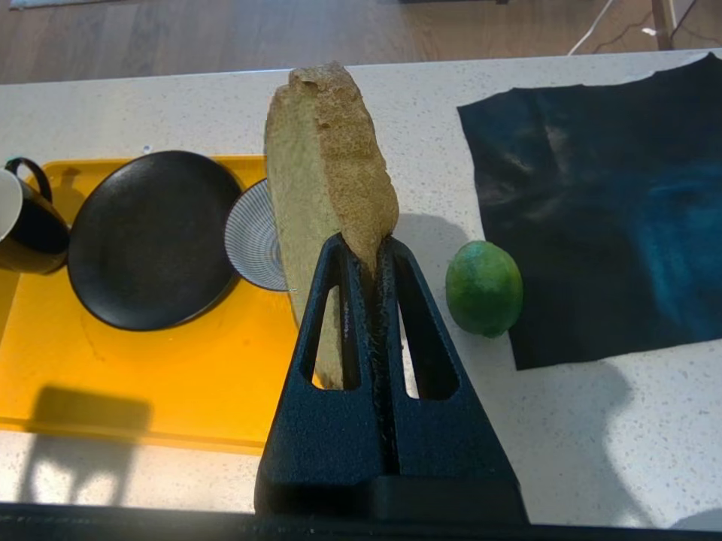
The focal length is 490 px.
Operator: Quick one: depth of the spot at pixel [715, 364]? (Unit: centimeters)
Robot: 42.6 centimeters
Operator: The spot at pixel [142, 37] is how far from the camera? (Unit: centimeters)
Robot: 171.2 centimeters
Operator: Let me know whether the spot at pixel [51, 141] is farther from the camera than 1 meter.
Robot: No
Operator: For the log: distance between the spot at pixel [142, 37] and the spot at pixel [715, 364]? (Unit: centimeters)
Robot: 192.9 centimeters
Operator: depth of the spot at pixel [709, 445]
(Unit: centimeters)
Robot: 40.7 centimeters
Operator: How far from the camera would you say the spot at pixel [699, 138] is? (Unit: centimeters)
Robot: 48.8 centimeters
